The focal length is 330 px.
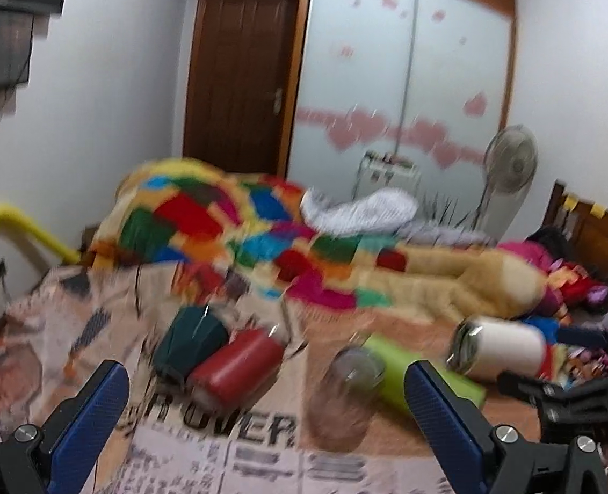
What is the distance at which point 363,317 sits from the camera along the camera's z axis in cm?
62.8

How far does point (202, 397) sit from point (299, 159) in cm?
203.8

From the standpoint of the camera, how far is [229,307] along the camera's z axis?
550 millimetres

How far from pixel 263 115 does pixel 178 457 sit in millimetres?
2715

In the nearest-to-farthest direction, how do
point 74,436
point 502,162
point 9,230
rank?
point 74,436 → point 9,230 → point 502,162

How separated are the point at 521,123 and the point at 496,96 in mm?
279

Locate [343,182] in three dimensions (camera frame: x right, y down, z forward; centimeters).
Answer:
(27.6, -44.2, 224.1)

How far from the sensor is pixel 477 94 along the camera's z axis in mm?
1940

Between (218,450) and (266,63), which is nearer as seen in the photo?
(218,450)

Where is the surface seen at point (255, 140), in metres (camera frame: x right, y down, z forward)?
(-0.395, -0.914, 2.715)

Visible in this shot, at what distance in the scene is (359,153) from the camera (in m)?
2.162

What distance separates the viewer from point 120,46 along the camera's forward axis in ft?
4.791

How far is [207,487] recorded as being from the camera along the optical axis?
0.233 meters

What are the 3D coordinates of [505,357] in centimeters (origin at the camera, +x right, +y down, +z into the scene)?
(27.9, 14.2, 37.0)

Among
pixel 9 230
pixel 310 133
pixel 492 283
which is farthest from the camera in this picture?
pixel 310 133

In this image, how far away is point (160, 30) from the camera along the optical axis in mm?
1893

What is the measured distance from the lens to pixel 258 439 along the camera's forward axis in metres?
0.295

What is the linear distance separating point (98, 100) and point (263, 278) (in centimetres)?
148.2

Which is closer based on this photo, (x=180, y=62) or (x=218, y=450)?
(x=218, y=450)

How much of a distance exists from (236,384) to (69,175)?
1550 millimetres

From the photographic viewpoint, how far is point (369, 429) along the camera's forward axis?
1.062 feet

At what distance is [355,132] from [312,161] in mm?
359

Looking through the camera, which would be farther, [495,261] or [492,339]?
[495,261]
